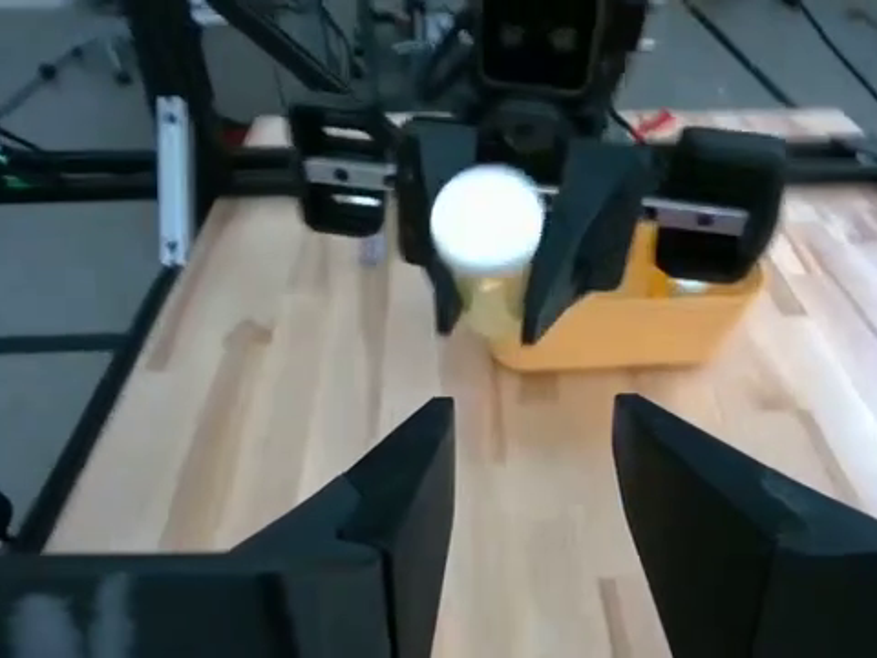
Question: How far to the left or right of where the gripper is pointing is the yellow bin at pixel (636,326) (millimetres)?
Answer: 86 millimetres right.

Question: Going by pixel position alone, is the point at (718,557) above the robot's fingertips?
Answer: No.

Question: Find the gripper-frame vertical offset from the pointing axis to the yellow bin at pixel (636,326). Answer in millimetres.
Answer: 85 millimetres down.

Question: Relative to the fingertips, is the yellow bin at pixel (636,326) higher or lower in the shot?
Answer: Higher.

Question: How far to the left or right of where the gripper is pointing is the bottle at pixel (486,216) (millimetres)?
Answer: 12 millimetres left.

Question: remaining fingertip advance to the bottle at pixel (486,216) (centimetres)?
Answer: 3.8 centimetres.

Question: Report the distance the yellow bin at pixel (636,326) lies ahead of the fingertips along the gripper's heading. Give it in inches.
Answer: 10.9 inches.

